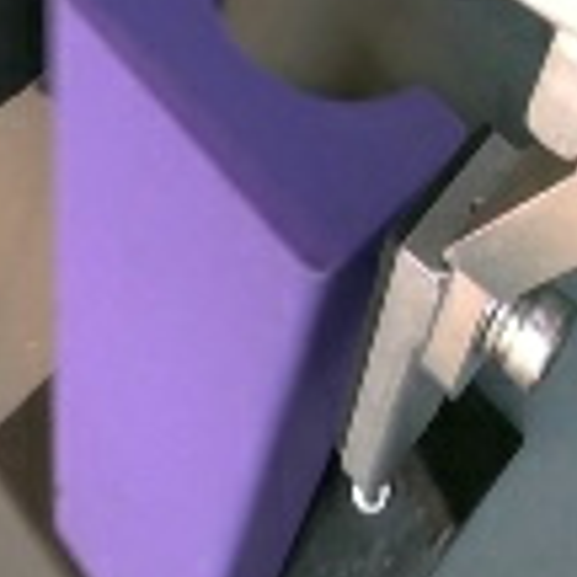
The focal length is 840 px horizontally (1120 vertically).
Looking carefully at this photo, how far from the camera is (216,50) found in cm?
13.0

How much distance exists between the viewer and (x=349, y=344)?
0.471ft

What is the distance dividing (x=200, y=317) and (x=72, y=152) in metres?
0.034

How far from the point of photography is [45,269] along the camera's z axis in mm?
286

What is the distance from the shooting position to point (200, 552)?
173 mm

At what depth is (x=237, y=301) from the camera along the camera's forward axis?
0.127 meters

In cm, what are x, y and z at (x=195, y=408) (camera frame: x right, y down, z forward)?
(-1.7, 1.6, 15.0)

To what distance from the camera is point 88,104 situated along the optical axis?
0.447ft

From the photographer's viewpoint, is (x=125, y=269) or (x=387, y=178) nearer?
(x=387, y=178)

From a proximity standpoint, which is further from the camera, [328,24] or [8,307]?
[8,307]

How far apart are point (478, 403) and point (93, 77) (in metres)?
0.128

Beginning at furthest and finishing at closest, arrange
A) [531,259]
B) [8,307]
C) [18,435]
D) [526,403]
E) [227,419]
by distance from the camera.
[8,307] → [18,435] → [526,403] → [227,419] → [531,259]

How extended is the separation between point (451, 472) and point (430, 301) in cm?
6.8

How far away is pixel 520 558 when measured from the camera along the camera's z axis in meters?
0.227

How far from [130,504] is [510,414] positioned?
0.101 metres

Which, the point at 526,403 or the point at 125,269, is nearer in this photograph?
the point at 125,269

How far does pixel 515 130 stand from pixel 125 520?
12.3 cm

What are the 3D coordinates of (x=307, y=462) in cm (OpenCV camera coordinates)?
(0.4, 2.6, 17.0)

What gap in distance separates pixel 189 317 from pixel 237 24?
0.431ft

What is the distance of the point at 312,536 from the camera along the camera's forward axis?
242 millimetres

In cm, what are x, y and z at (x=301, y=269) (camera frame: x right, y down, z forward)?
(0.2, -0.2, 11.6)

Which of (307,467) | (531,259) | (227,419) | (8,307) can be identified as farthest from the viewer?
(8,307)

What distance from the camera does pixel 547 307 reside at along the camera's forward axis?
11.6 centimetres
